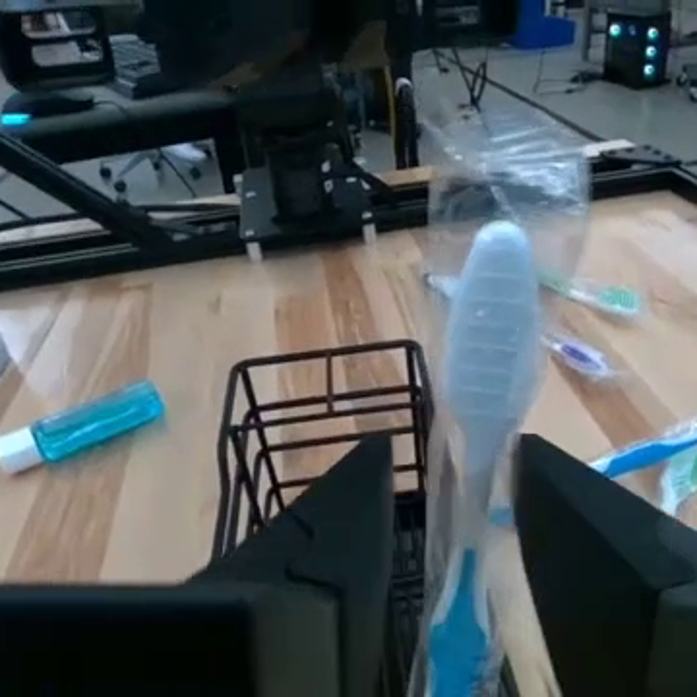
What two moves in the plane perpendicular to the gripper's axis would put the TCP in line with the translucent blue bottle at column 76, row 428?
19.2 centimetres to the left, then 11.2 centimetres down
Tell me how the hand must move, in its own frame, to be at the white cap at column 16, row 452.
22.0 centimetres to the left, then 11.9 centimetres down, then 20.8 centimetres forward
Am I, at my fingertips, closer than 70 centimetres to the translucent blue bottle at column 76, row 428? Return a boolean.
True
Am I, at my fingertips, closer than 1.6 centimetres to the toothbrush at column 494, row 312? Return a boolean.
False
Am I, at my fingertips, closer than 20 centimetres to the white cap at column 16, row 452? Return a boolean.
False
